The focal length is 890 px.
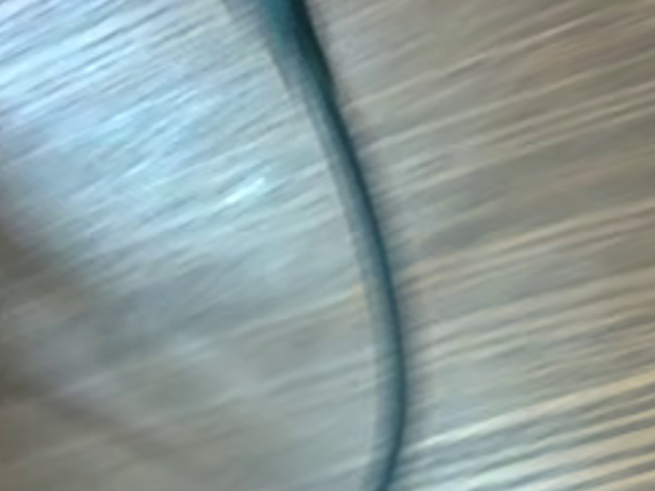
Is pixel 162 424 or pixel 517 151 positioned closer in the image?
pixel 517 151

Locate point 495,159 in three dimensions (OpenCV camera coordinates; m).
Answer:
(0.031, -0.016, 0.159)

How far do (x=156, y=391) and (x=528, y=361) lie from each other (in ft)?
0.277

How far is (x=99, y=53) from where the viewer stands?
0.609 feet

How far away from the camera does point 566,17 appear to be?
0.147m

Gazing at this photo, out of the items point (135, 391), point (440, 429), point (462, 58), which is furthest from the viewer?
point (135, 391)

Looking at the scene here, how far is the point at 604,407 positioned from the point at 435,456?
38 millimetres

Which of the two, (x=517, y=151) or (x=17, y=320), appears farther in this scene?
(x=17, y=320)

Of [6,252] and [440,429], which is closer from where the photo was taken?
[440,429]

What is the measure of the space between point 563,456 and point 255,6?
104 millimetres

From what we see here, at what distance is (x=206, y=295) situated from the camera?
193mm

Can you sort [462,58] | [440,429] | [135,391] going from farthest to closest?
[135,391], [440,429], [462,58]

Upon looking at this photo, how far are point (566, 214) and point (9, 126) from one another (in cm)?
11.6

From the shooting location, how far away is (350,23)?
6.41 inches

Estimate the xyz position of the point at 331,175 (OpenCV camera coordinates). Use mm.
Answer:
(2, -13, 173)

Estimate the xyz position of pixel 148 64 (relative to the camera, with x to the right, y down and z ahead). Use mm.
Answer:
(-33, -35, 182)

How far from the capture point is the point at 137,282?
7.82 inches

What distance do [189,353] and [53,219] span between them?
0.130ft

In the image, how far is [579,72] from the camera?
0.486 feet

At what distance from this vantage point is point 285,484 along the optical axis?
0.200 meters

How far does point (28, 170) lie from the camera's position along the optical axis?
0.659ft

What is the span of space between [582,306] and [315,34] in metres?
0.070

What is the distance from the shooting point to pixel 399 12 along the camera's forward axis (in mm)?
158
